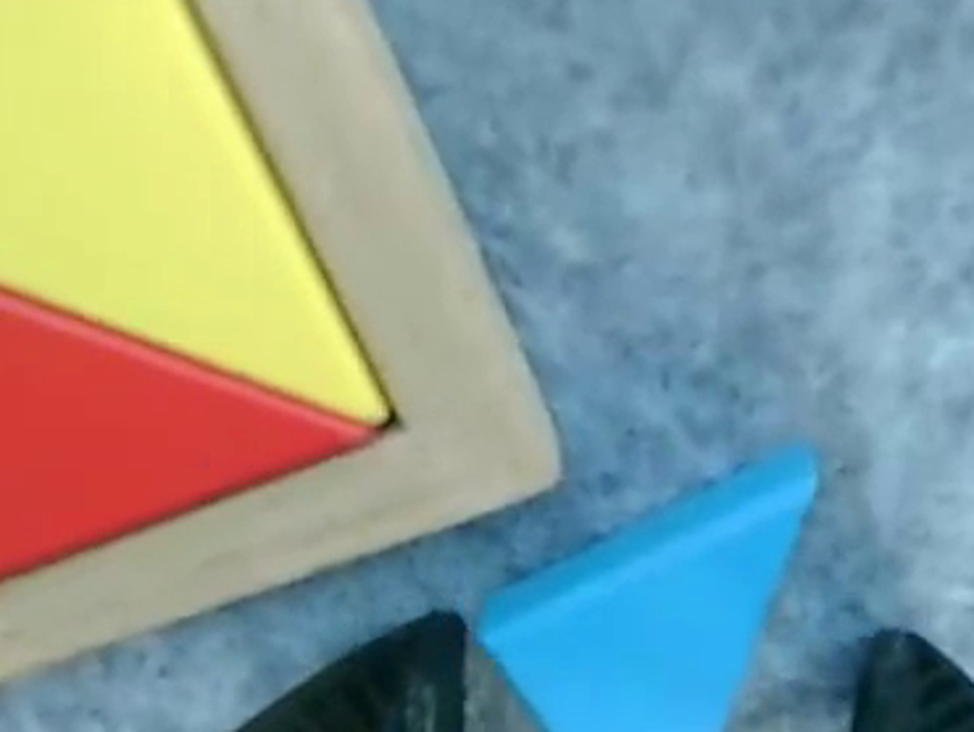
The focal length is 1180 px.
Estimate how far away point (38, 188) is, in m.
0.088
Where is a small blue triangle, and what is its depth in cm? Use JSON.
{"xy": [625, 643], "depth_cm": 10.8}
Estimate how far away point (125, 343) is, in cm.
9.2
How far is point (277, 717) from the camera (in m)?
0.100
